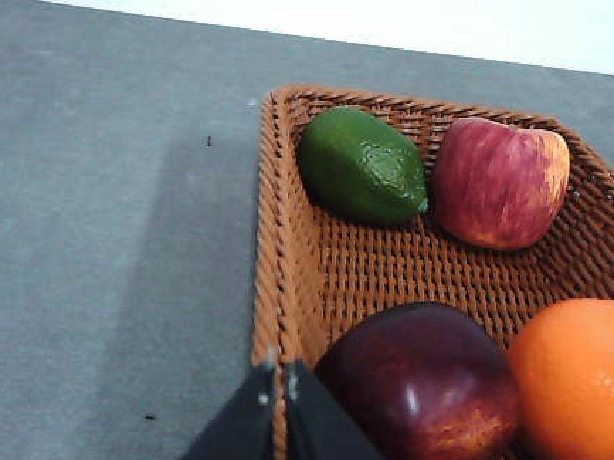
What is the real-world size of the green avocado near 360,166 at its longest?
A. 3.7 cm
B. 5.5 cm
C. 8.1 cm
C.
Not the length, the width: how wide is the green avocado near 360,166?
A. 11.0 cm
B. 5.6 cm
B.
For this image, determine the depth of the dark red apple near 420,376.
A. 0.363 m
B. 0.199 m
B.
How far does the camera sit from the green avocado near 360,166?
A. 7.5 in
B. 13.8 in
B.
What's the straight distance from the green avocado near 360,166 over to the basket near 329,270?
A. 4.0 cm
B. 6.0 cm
B.
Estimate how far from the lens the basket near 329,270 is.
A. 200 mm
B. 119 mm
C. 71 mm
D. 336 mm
D.
